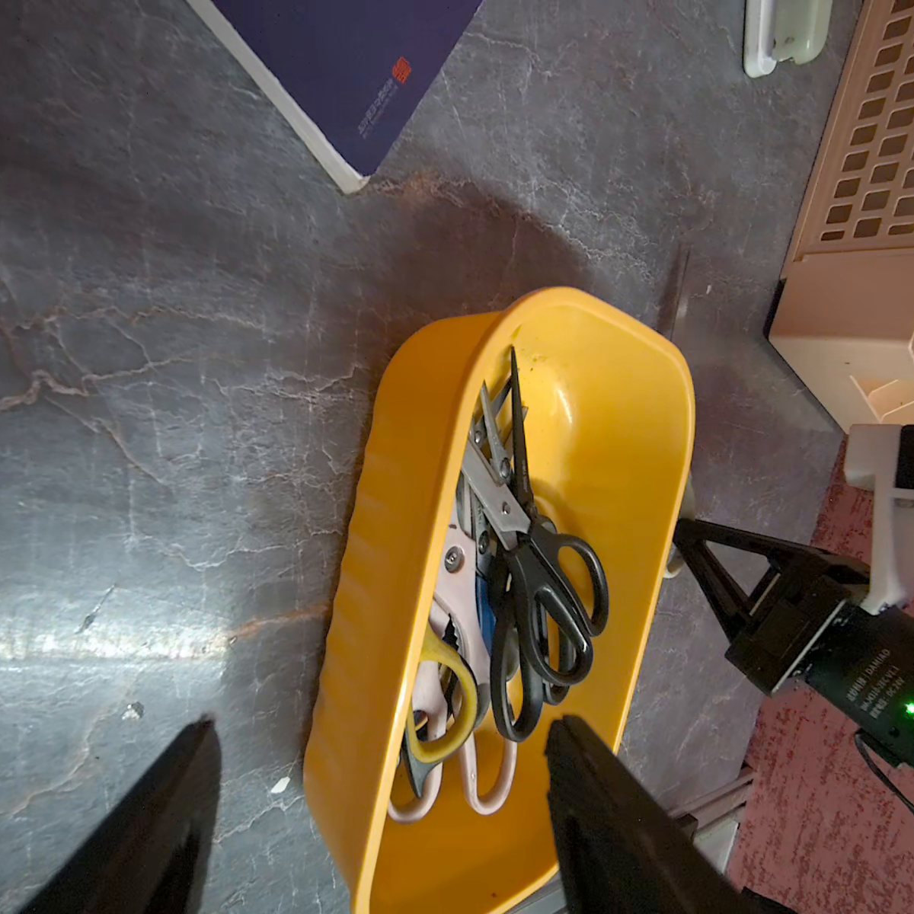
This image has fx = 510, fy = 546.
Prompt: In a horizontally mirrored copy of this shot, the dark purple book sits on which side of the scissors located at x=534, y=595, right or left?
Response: right

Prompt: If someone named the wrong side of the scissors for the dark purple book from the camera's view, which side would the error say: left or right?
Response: right

